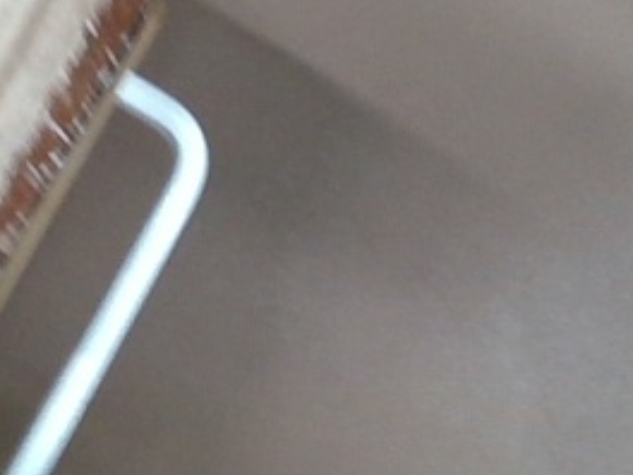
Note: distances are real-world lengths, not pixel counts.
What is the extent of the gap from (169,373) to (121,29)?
21.3cm

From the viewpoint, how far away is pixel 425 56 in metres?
0.408

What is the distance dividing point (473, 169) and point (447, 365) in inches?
3.39

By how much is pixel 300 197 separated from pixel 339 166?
21 millimetres

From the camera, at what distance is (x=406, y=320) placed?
0.404 meters

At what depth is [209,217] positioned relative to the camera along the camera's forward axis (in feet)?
1.260

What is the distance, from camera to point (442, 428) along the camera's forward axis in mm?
407

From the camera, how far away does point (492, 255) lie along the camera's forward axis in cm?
41.4

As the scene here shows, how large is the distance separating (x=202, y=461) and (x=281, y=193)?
0.382 feet

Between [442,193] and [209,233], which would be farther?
[442,193]

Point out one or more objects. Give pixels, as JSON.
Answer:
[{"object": "handle", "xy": [94, 353]}]

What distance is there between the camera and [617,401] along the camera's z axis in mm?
426

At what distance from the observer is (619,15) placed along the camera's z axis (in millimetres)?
431

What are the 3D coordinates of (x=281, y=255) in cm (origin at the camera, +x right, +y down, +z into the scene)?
(-1.5, 0.8, 39.1)

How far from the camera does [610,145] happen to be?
428mm

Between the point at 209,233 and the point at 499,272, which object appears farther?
the point at 499,272

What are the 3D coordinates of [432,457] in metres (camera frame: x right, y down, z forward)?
(0.049, 0.095, 0.405)
